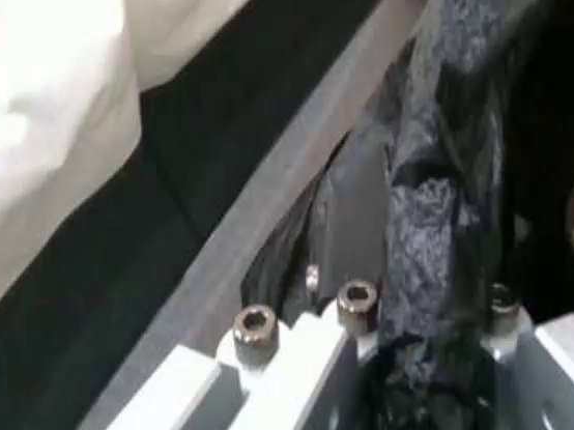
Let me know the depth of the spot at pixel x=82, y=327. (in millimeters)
396 millimeters.
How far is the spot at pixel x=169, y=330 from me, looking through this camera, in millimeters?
432 millimeters.
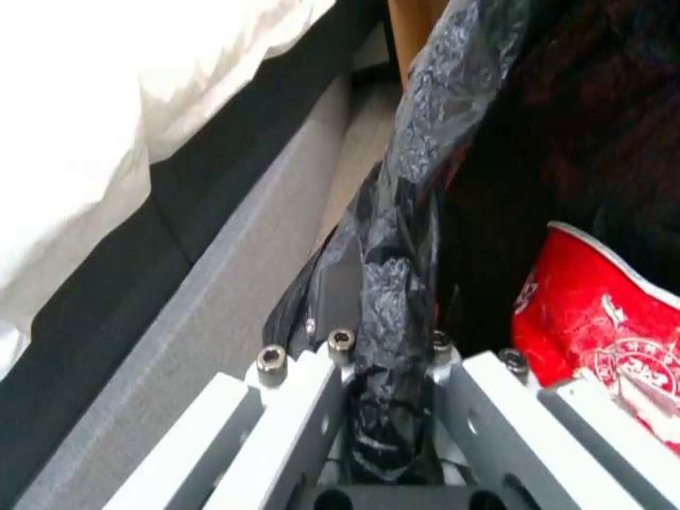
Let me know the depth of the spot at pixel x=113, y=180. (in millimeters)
335 millimeters.
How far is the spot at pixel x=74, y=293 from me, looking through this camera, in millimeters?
356 millimeters.
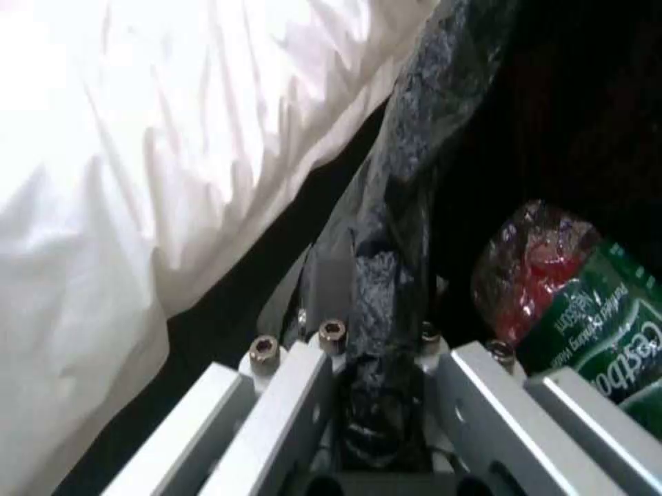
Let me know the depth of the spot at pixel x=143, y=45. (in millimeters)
313 millimeters.
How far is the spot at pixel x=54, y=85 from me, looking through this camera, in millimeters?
260 millimeters.
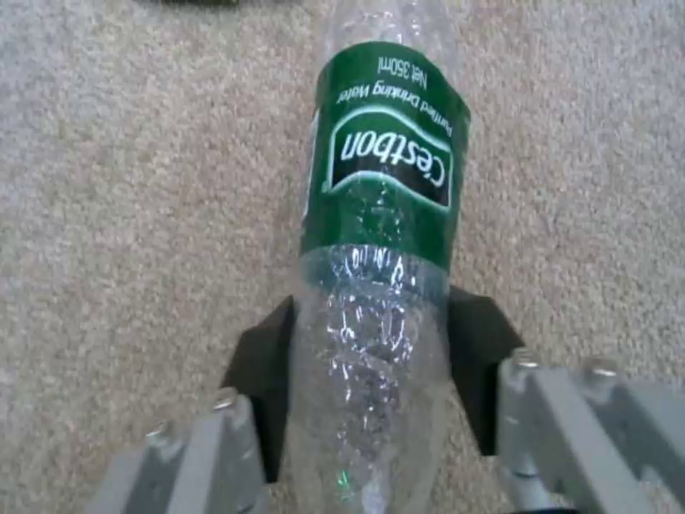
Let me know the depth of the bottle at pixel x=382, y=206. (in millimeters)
96 millimeters.
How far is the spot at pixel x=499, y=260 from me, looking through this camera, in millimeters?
162 millimeters.
